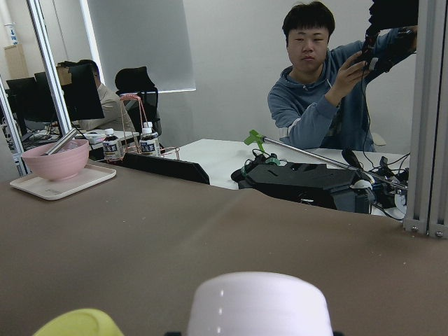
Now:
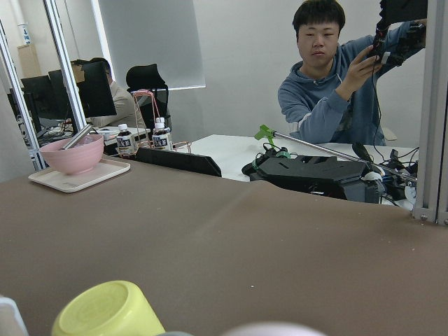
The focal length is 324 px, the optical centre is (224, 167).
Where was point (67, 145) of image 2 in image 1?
[51, 151]
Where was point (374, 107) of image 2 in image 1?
[364, 113]
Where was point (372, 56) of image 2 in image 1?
[360, 61]
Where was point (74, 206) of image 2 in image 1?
[56, 214]
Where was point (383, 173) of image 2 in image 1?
[373, 181]
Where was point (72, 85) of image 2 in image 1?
[57, 88]
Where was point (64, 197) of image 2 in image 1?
[46, 205]
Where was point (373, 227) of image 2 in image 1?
[363, 238]
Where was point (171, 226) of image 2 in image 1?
[156, 237]
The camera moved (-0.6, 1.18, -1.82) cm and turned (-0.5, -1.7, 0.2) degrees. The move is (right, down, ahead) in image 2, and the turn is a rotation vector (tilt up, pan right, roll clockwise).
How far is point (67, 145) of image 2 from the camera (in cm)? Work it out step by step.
In image 1: (51, 151)
Lens distortion: small
Corrected for the turn = (51, 151) rotated by (0.5, 1.7, -0.2) degrees = (63, 149)
Shift in x = 63 - 67 = -4 px, too small to triangulate
Estimated depth ~ 107.2 cm
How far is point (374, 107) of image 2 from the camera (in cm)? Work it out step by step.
In image 1: (364, 113)
Lens distortion: small
Corrected for the turn = (364, 113) rotated by (0.5, 1.7, -0.2) degrees = (376, 109)
Shift in x = 376 - 374 = 2 px, too small to triangulate
Estimated depth ~ 145.7 cm
